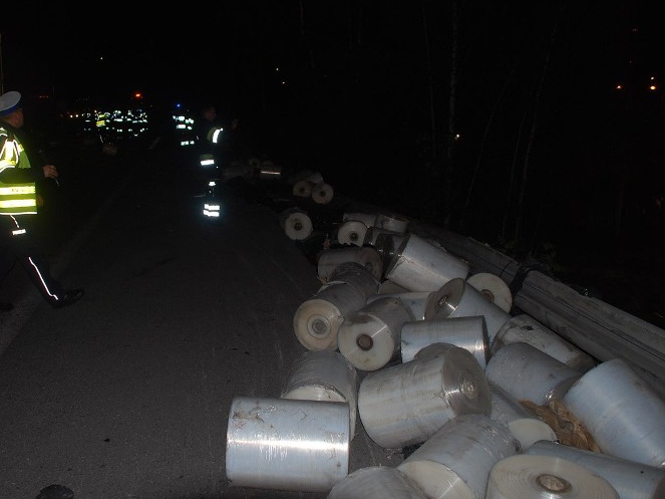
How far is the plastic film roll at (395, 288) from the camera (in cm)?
635.9
